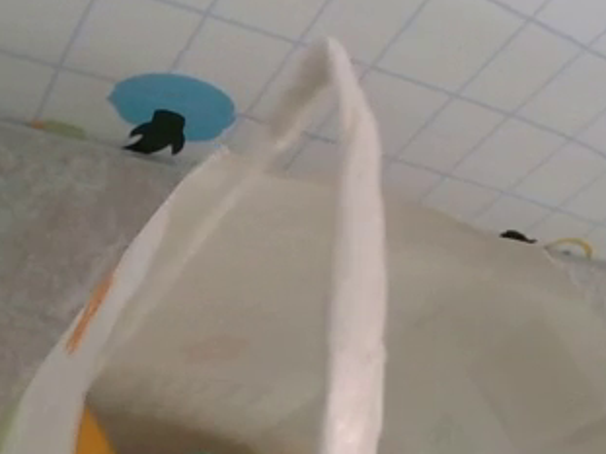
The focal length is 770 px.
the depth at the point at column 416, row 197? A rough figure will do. It's about 69 cm away.
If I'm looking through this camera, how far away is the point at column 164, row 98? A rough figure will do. Somewhere near 54 cm.
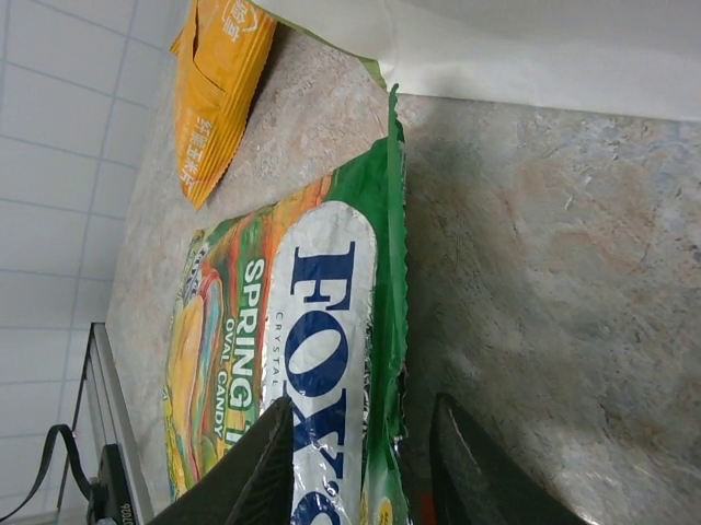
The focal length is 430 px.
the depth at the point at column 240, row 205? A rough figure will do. It's about 22 cm away.
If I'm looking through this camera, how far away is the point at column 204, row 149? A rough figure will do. Somewhere near 23 cm.
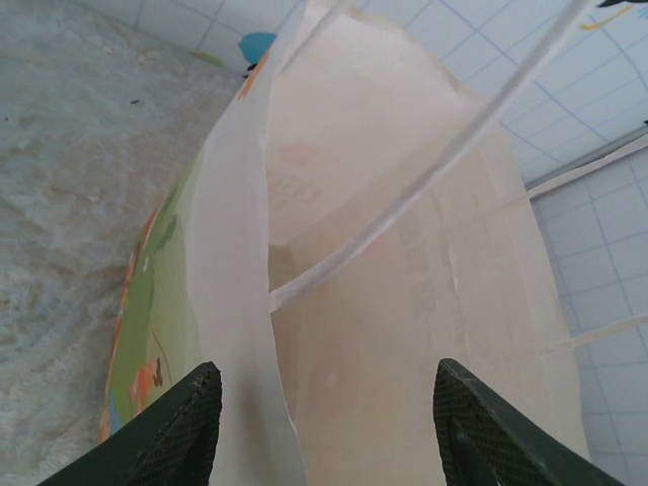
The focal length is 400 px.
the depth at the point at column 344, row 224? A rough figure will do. It's about 31 cm away.
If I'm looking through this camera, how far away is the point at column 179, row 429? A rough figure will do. Somewhere near 7 cm.
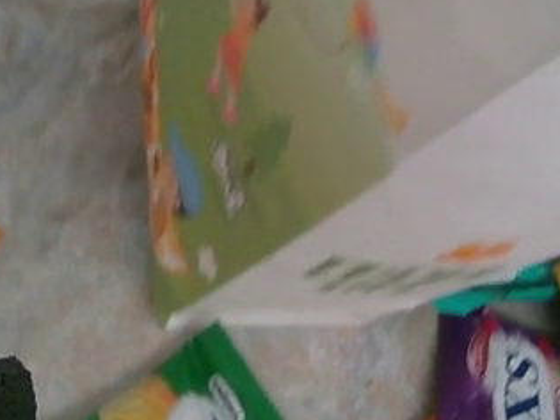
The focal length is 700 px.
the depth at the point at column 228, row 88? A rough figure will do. It's about 22 cm away.
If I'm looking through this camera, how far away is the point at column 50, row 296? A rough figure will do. Somewhere near 32 cm.
